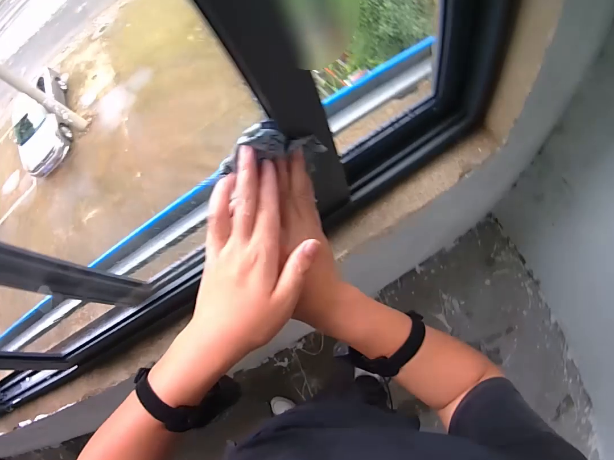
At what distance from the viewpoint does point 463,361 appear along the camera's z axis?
14.70 inches

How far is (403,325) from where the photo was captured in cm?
37.5

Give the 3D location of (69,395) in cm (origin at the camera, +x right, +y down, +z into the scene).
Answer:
(-49.9, 37.5, 57.5)

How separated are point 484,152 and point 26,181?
1019.0cm

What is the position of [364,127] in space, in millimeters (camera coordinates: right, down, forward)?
(106, -178, 601)

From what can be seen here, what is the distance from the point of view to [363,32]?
15.902 feet

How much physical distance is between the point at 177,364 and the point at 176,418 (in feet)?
0.177

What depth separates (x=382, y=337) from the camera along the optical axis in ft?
1.191

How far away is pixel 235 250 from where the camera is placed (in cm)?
29.6

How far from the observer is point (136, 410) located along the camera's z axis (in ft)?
0.886

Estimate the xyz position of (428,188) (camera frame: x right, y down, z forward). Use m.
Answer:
(0.197, -0.065, 0.540)

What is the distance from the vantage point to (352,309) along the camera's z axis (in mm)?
357

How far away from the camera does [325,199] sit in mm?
505

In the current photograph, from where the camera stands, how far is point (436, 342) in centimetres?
38.0

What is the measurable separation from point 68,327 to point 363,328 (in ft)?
2.162
